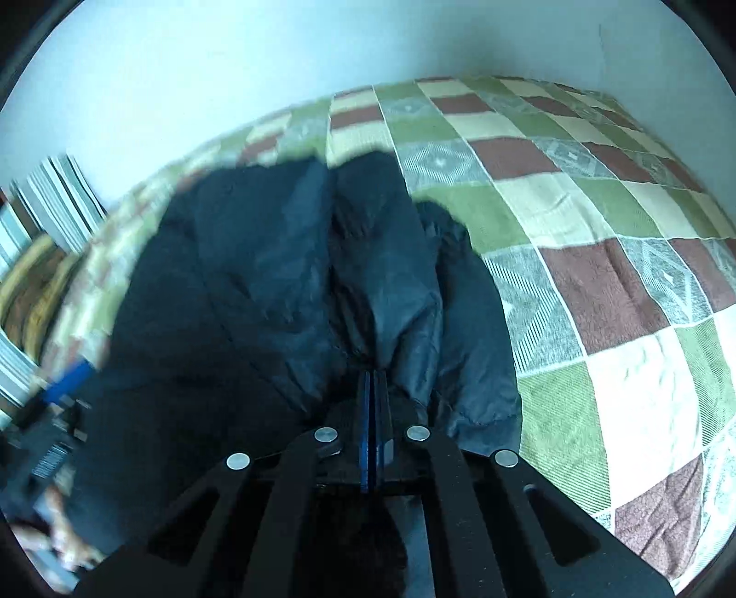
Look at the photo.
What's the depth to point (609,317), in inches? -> It's roughly 6.3 in from the lens.
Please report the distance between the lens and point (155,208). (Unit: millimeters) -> 481 mm.
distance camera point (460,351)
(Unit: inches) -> 5.2 in or so.
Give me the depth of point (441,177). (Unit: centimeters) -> 29.1 cm from the camera.
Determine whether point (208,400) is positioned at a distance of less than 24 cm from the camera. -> yes
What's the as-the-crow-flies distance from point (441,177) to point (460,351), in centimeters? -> About 23.6 cm apart.
